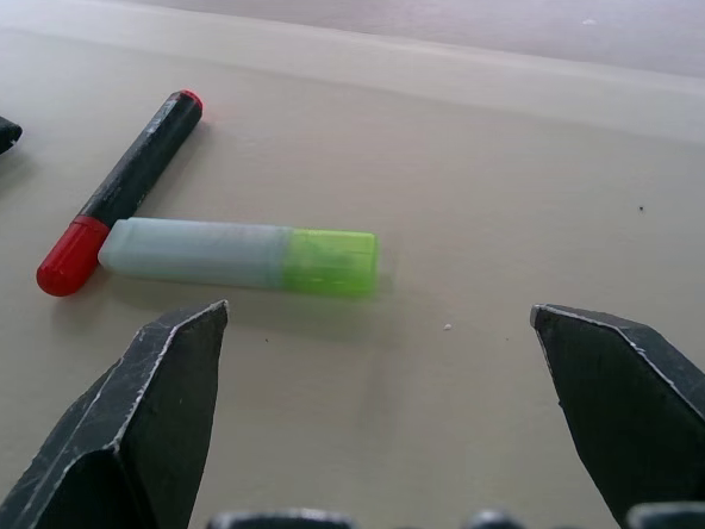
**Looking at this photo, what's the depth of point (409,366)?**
14.0 cm

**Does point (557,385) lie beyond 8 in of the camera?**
no

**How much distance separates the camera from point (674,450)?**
6.4 cm

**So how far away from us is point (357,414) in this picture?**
13.2 cm

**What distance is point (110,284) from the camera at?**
16.7 cm

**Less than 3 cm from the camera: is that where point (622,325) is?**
no

